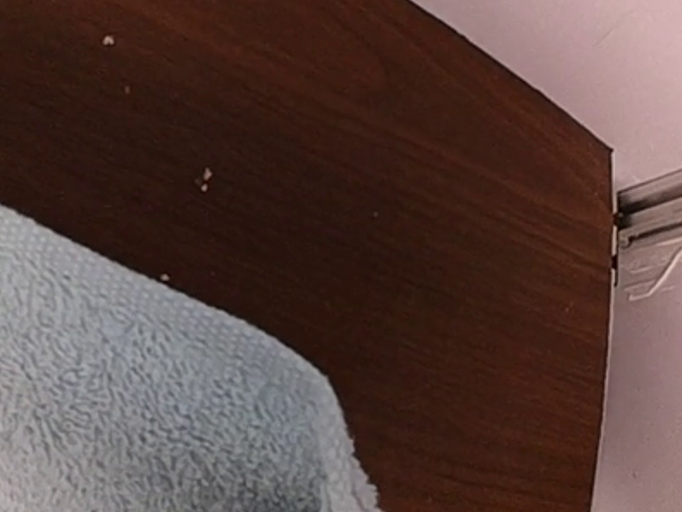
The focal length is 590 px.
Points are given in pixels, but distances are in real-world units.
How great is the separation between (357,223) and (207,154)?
0.060 metres

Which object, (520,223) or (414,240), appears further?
(520,223)

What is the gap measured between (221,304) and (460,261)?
104 millimetres

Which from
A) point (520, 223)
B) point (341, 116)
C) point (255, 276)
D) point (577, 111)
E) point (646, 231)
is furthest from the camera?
point (646, 231)

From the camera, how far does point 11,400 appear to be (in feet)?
0.348

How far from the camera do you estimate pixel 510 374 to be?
0.237 meters

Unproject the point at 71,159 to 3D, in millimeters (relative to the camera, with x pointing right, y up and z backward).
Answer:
(-82, 29, -163)

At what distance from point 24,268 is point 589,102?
28.3 centimetres

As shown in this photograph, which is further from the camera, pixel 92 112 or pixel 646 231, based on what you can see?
pixel 646 231

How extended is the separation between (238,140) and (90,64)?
0.187 ft

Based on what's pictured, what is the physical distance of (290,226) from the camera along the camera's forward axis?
19.8cm

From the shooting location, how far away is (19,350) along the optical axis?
10.8 cm

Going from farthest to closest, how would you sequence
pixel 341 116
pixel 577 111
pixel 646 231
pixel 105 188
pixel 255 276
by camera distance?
pixel 646 231, pixel 577 111, pixel 341 116, pixel 255 276, pixel 105 188

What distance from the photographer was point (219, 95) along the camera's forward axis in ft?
0.637

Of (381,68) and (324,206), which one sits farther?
(381,68)

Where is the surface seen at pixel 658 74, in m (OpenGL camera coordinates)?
(0.160, 0.091, -0.255)

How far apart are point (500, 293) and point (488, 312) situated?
0.012m

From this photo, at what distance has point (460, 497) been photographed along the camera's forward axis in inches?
8.27

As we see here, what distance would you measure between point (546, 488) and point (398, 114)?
17.6cm

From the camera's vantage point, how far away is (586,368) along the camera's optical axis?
0.266m

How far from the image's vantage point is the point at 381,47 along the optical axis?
0.240m

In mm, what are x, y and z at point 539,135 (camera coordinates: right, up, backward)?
(102, 62, -285)

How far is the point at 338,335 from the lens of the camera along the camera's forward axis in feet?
0.651
